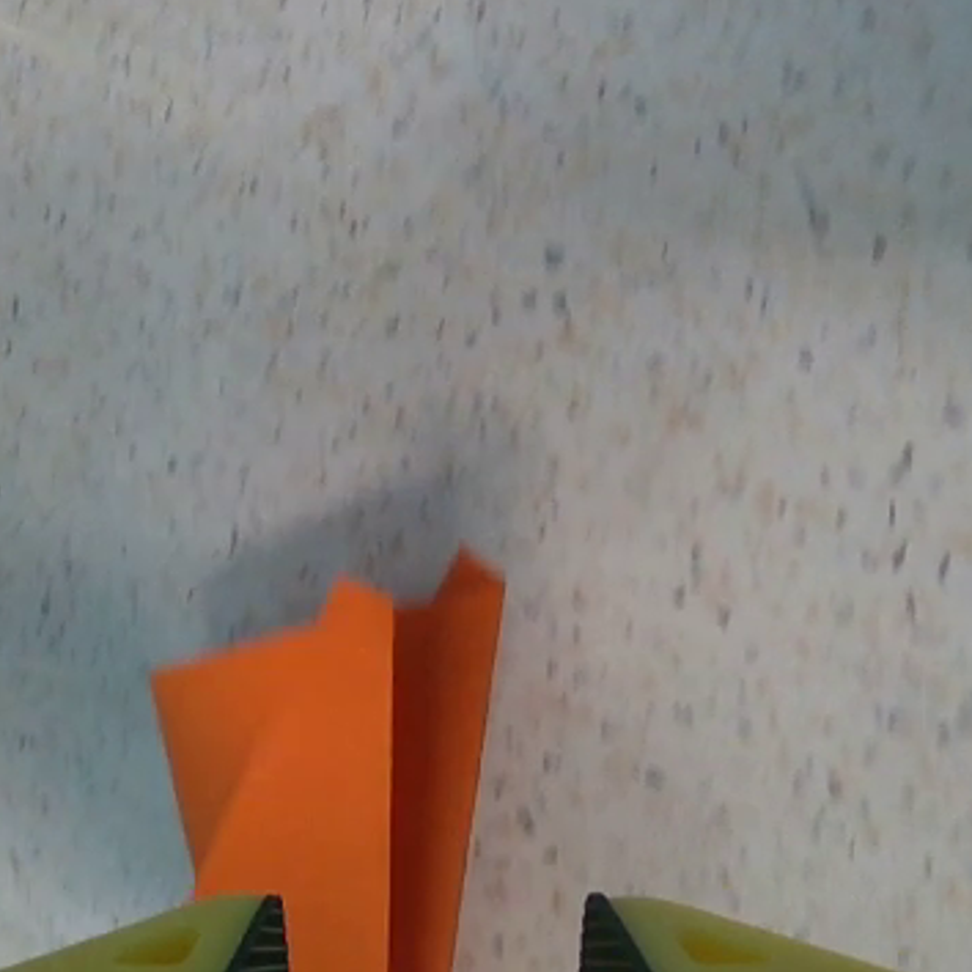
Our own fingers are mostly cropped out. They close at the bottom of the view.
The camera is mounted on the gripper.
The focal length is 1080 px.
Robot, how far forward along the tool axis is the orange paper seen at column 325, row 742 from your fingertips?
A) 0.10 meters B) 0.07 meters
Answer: A) 0.10 meters
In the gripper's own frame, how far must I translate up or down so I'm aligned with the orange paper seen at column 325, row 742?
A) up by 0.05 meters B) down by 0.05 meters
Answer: B) down by 0.05 meters
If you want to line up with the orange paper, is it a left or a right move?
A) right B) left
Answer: B) left
